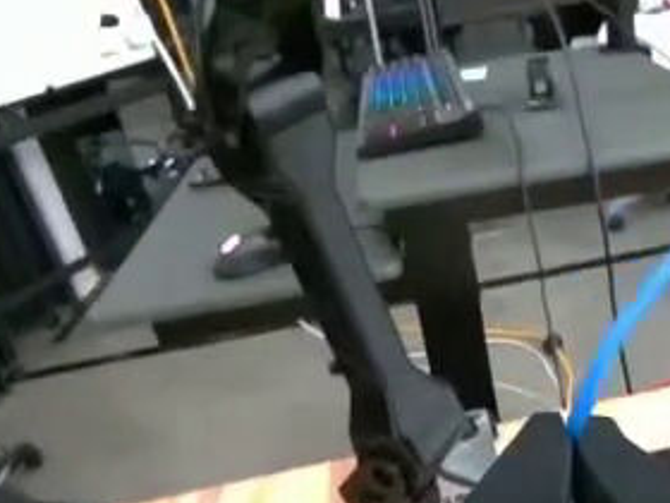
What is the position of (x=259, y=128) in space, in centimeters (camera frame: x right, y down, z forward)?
(-4.2, -7.3, 49.0)

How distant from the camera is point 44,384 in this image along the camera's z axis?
9.420ft

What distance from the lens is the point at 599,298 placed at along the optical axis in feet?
8.051

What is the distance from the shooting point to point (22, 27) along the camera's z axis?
272.2cm

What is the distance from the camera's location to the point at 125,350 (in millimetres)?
2959

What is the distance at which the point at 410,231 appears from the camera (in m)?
0.858

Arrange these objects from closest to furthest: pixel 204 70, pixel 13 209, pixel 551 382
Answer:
pixel 204 70
pixel 551 382
pixel 13 209

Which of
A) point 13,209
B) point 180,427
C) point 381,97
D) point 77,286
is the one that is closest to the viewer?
point 381,97

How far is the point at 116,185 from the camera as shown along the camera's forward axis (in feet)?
11.375

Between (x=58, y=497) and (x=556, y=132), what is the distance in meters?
1.821

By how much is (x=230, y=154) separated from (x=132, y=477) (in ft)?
6.161

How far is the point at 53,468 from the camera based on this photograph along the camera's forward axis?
2350 mm

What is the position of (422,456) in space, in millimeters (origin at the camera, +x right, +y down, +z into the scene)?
(64, 149, 554)

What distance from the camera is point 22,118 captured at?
2830mm

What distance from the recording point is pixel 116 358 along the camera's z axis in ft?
9.567

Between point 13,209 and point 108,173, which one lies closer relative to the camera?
point 13,209

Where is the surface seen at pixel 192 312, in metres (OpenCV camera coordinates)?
(-0.149, 0.069, 0.891)

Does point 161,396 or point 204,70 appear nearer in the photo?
point 204,70

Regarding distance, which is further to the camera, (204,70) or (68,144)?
(68,144)

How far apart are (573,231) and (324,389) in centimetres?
123.7

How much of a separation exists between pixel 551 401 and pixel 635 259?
34.19 inches

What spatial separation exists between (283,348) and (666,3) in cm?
183.1

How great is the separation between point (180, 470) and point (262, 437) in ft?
0.748
